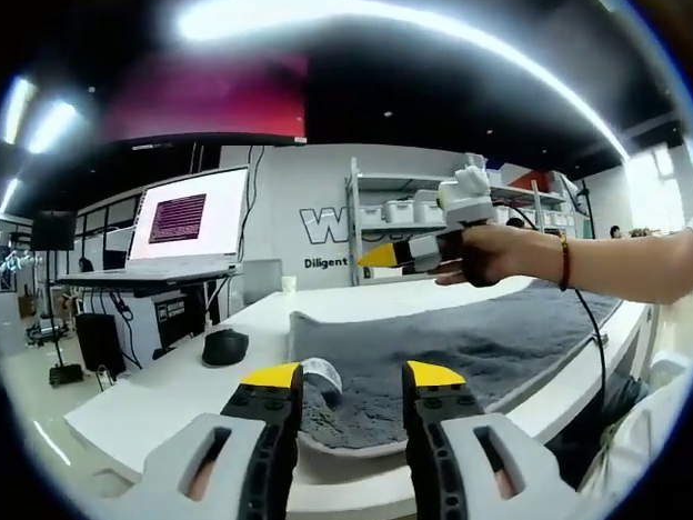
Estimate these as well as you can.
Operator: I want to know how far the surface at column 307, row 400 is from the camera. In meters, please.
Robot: 0.13 metres
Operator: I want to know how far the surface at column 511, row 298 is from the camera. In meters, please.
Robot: 0.46 metres
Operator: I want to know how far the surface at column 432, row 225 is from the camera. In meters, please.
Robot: 2.45 metres
